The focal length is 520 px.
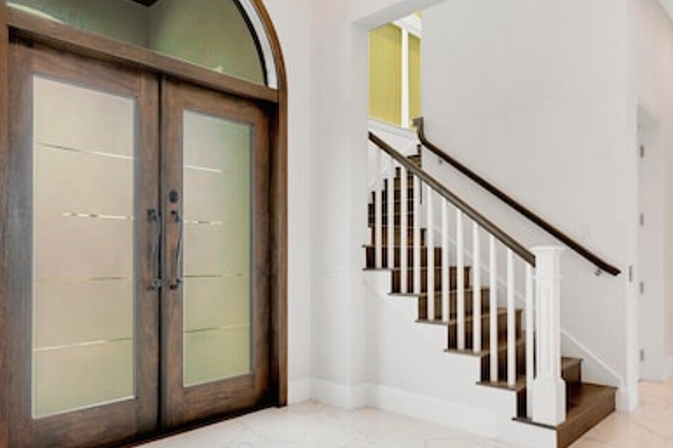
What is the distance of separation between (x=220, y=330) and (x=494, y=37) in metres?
3.23

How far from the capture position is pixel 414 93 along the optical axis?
653 cm

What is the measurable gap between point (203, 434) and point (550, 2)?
399 cm

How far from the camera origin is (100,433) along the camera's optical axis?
8.91 feet

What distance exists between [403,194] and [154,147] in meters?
1.72

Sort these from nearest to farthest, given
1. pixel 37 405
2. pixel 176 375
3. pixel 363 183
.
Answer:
1. pixel 37 405
2. pixel 176 375
3. pixel 363 183

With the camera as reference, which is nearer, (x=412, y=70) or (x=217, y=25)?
(x=217, y=25)

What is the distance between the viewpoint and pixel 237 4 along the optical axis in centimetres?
356

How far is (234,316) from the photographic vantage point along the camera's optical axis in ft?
11.2

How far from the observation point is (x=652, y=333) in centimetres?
433

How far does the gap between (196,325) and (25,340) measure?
37.1 inches

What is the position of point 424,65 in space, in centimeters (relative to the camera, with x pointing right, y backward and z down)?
(82, -488, -146)

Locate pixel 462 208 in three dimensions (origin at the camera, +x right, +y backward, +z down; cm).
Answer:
(81, -329, -10)

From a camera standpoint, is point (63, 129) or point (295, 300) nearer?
point (63, 129)

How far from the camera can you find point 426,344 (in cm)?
329

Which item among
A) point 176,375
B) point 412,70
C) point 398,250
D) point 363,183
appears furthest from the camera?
point 412,70

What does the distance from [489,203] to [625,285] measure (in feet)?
4.02

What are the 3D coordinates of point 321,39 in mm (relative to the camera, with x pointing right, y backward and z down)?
(-100, -3805, -1313)

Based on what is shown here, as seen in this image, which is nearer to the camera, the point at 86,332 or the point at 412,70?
the point at 86,332

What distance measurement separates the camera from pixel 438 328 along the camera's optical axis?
3238 mm

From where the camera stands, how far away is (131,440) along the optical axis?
2.83 metres

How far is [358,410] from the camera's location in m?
3.44

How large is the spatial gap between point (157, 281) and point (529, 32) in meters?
3.38
